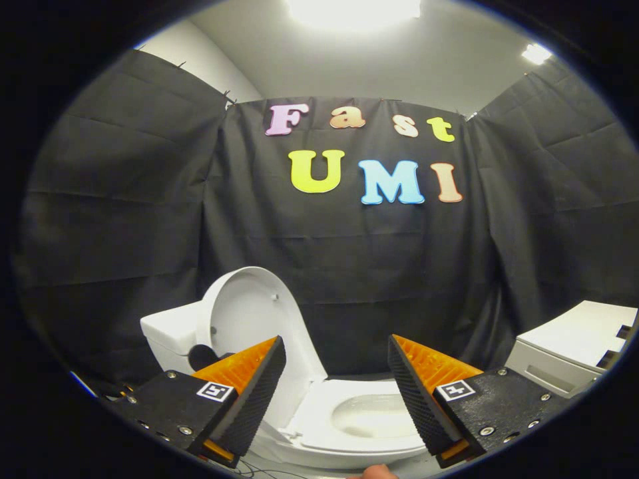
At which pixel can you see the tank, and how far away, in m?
[173,332], 0.229 m

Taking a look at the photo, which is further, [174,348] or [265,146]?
[265,146]

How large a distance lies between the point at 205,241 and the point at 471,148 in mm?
1890

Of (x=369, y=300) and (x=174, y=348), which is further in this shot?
(x=369, y=300)

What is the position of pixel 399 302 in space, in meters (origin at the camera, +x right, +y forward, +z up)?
(0.431, 1.083, -0.393)

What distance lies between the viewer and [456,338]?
1052mm

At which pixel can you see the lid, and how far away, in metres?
[249,313], 0.403 metres

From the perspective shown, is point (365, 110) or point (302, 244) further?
point (365, 110)

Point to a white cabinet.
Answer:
[574,345]

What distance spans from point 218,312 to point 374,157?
4.217 ft

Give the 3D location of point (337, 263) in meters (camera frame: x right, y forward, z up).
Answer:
(0.094, 1.128, -0.141)

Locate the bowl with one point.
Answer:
(372, 415)

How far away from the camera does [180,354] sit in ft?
0.698

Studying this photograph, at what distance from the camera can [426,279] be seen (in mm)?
1104

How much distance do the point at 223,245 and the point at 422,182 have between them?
1.223m

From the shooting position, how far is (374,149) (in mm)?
1261

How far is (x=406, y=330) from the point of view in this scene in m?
1.059

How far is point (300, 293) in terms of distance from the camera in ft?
3.634

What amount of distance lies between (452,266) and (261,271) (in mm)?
1124

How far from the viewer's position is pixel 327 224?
1.169 meters

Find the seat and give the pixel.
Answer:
[323,426]

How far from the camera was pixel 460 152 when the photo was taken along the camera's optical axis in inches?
48.02
